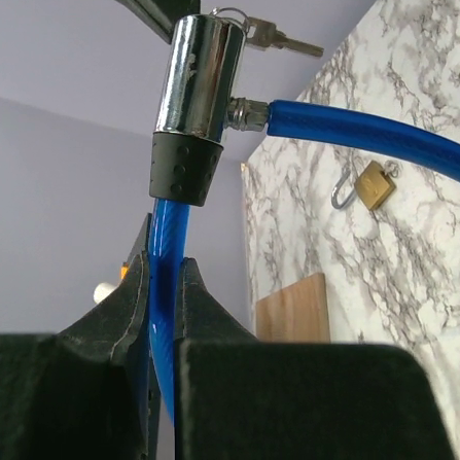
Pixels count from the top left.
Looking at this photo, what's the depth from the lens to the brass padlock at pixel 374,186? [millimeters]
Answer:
613 millimeters.
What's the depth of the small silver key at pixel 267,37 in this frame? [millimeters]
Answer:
189 millimeters.
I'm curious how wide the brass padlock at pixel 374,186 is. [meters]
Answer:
0.059 meters.
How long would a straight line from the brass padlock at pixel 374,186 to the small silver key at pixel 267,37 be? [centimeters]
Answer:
49.3 centimeters.
